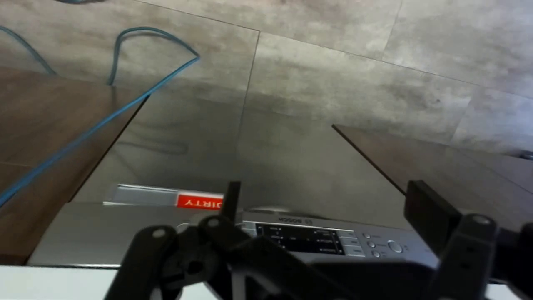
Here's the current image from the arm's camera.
Question: Picture this frame reflected across its horizontal center line. On which side of the dark display, left or right, does the larger round button seen at (394, 246) land?
Answer: right

Question: Would a person facing the camera see the dark display to the right of the larger round button seen at (394, 246)?
Answer: yes

